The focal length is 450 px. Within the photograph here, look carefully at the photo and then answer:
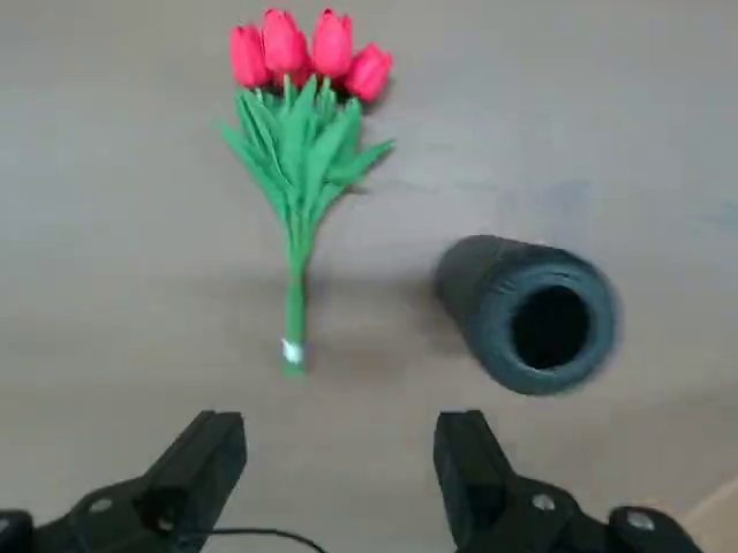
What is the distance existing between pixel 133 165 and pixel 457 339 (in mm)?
380

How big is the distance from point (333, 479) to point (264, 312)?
0.20 m

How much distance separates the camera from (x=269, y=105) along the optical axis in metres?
0.40

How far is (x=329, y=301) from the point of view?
46.8 cm

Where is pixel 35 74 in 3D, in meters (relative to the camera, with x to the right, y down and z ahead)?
(-0.338, -0.208, 0.443)

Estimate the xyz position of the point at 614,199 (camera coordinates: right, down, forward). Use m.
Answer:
(0.243, -0.082, 0.446)

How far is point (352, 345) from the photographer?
475 millimetres

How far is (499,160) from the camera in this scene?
1.455 feet

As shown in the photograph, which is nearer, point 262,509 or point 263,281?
point 263,281

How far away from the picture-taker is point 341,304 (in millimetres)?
469

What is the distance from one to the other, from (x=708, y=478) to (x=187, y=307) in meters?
0.60

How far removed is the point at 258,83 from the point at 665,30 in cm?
38.6

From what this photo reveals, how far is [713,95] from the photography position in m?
0.43

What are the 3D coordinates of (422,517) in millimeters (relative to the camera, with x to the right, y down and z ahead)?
(57, 268, 502)

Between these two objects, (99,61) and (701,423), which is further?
(701,423)

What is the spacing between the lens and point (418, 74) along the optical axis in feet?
1.43

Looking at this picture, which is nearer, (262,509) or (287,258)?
(287,258)

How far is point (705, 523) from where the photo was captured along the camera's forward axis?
1.534ft

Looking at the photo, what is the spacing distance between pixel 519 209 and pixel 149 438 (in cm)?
47.3

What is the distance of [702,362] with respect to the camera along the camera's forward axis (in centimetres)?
46.8

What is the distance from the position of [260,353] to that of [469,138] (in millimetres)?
311
